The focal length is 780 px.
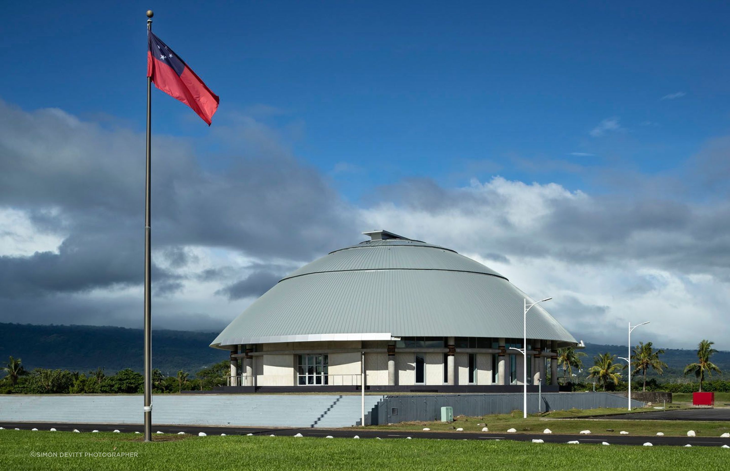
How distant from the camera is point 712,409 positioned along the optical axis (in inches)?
2662

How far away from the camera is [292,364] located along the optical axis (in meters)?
64.2

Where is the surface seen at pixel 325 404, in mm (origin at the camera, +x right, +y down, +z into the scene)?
(-2261, 9724, 44969)

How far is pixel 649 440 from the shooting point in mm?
27641

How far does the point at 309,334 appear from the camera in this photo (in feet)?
196

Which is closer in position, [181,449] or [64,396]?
[181,449]

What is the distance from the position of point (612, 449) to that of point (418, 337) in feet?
124

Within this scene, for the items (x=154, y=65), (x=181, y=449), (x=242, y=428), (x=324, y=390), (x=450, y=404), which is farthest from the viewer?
(x=324, y=390)

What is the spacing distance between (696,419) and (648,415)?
954cm

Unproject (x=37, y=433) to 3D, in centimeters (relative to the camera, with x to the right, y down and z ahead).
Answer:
(-1279, 771, 3039)

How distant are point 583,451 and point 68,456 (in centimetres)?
1384

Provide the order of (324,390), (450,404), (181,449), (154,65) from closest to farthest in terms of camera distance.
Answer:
(181,449) < (154,65) < (450,404) < (324,390)

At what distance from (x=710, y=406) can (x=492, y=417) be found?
36608mm

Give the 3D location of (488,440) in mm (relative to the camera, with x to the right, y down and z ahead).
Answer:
(4168, 6910, 26328)

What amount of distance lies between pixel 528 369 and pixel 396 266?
1414cm

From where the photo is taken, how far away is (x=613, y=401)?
67.4 metres

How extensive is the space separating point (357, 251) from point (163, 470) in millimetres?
55425

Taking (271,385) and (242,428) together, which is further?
(271,385)

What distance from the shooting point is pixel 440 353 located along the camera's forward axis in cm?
6091

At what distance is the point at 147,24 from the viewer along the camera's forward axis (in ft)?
87.8

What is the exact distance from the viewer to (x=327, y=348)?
62.3 meters

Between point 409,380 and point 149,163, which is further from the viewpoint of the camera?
point 409,380

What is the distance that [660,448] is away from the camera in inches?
901
